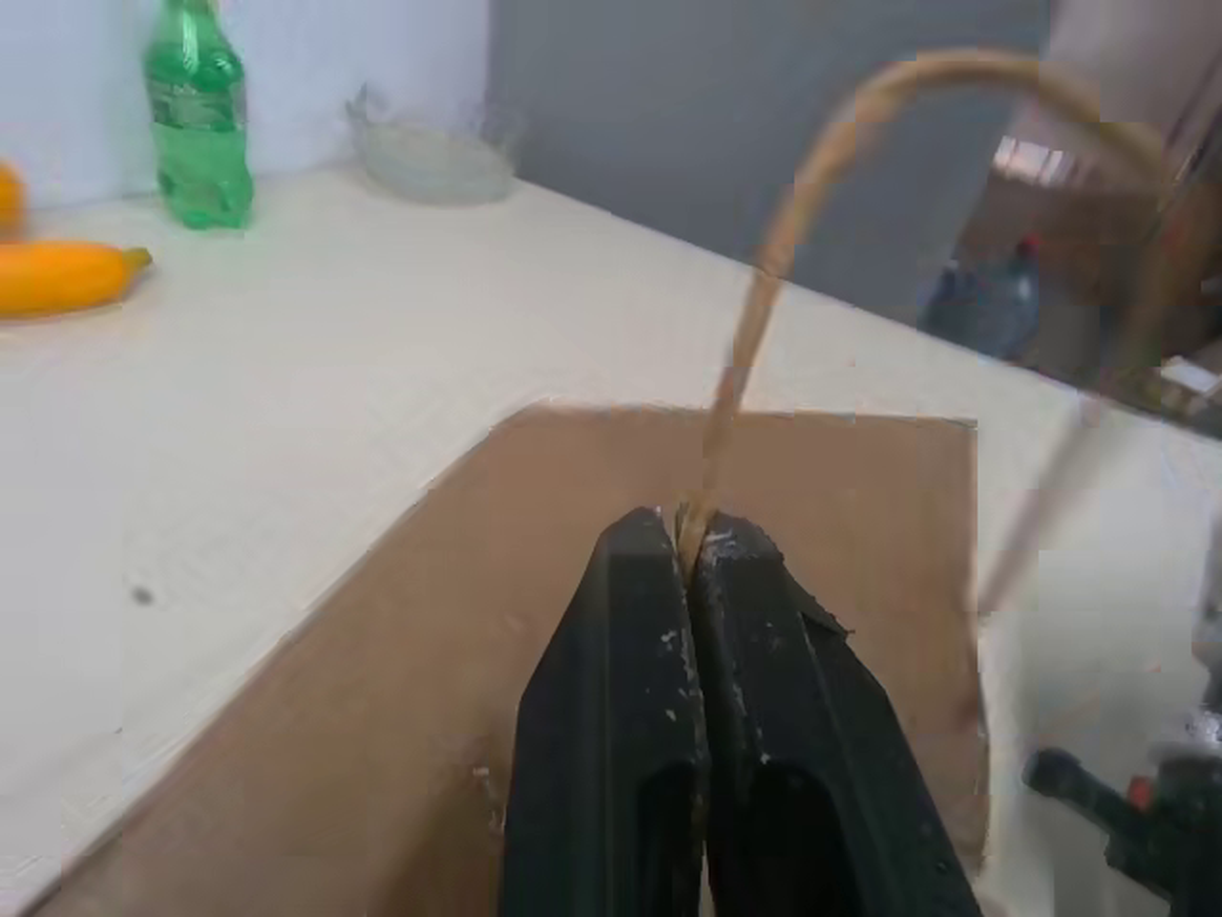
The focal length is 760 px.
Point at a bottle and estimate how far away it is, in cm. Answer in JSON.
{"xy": [193, 65], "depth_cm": 48.7}
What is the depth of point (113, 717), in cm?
23.4
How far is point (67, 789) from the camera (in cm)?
21.5
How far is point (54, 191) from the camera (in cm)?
52.8
